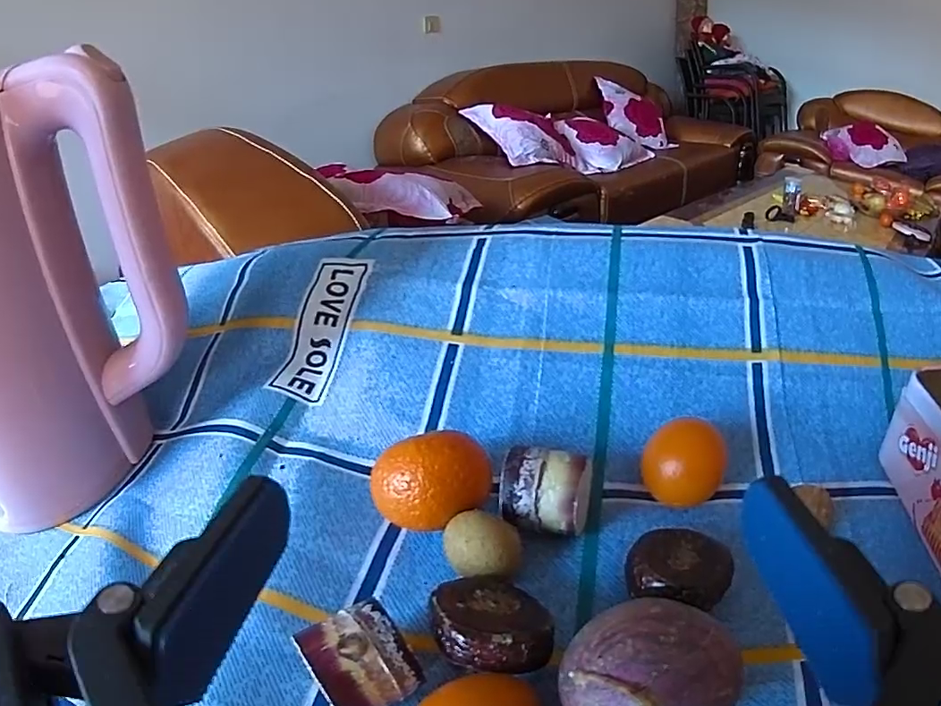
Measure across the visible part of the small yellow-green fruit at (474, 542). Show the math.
Real size ≈ 2.8 cm
Opposite edges: (442, 542), (521, 544)
Size in the image = √((521 − 442)² + (544 − 542)²) = 79 px
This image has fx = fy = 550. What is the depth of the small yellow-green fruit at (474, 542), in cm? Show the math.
Distance from the camera = focal length × real size ÷ size in the image = 550 × 2.8 ÷ 79 = 19.5 cm
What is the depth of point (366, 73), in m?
2.257
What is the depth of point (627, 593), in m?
0.177
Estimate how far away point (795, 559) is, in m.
0.079
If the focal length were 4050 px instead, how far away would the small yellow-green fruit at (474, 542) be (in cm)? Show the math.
Distance from the camera = focal length × real size ÷ size in the image = 4050 × 2.8 ÷ 79 = 143.5 cm
